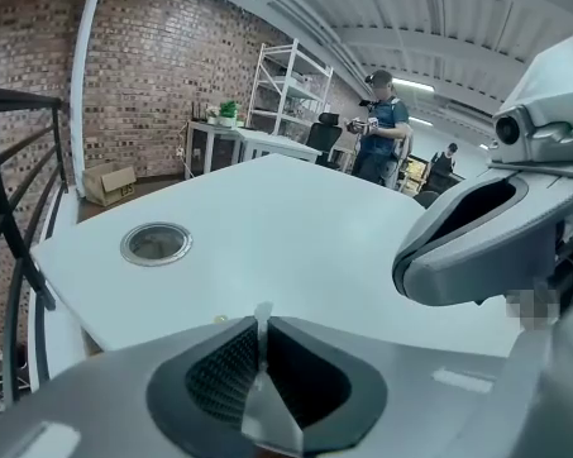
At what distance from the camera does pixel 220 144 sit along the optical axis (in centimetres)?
239.1

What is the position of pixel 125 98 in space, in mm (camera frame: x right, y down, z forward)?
(-1535, -1308, 1259)

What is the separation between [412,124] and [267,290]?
6754 mm

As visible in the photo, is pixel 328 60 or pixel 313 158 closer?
pixel 313 158

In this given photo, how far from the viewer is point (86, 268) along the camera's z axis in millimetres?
98

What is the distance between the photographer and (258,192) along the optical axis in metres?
0.318

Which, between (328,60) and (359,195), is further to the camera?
(328,60)

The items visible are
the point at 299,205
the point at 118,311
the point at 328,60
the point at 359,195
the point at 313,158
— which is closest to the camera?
the point at 118,311

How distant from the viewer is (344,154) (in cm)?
480.5

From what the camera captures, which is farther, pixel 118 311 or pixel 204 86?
pixel 204 86

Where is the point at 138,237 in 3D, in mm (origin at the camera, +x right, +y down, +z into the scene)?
(-136, 8, 146)

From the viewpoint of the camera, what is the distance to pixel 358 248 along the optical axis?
0.243m

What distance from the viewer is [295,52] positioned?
183.3cm

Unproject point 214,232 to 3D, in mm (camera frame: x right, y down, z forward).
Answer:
(-75, 3, 189)

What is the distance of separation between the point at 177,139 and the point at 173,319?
8.052 ft

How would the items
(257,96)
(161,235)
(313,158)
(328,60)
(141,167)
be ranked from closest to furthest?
(161,235)
(313,158)
(141,167)
(257,96)
(328,60)

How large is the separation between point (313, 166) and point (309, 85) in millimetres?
2578

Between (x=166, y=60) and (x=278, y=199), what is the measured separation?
2.329 meters

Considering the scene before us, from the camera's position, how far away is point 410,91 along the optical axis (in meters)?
4.021

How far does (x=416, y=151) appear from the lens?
192.96 inches

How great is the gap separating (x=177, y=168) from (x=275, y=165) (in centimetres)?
211.6

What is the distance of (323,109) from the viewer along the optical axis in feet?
12.207

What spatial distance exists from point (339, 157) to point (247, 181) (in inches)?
194.89
